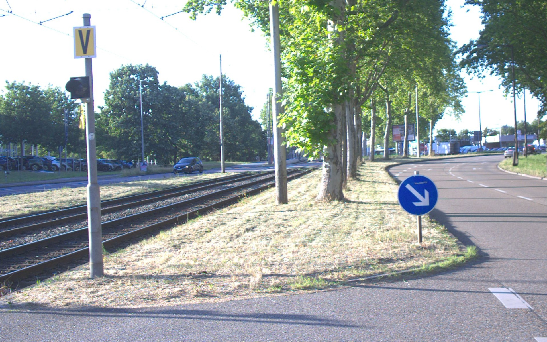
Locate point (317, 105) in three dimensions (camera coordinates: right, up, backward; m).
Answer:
(1.16, 1.56, -24.83)

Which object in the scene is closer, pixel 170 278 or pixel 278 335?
pixel 278 335

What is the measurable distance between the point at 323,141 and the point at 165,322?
16.0 m

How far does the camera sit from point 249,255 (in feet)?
46.1

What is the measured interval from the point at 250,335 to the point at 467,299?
2.91 metres

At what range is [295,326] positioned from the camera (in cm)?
860

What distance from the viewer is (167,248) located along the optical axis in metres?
15.9

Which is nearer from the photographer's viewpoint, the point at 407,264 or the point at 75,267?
the point at 407,264

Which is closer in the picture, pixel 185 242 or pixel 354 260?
pixel 354 260

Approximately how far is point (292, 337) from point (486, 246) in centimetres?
865

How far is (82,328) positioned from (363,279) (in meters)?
3.77

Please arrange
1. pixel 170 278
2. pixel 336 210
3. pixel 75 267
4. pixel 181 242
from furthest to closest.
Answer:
pixel 336 210 > pixel 181 242 > pixel 75 267 > pixel 170 278

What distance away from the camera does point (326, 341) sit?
7.91 meters

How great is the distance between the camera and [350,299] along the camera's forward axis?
10114 millimetres

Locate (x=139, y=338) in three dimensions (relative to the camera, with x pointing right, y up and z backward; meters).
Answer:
(-1.12, -1.42, -8.21)

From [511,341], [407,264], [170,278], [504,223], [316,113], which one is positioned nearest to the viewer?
[511,341]

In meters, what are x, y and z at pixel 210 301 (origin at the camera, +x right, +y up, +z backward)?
(-0.64, -1.39, -10.21)

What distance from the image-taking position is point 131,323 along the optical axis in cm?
898

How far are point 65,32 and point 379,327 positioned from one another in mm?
5999

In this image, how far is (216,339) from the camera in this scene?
26.4 ft

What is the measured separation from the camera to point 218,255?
14482 mm

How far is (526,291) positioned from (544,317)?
1771mm

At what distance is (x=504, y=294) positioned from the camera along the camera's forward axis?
34.0 ft
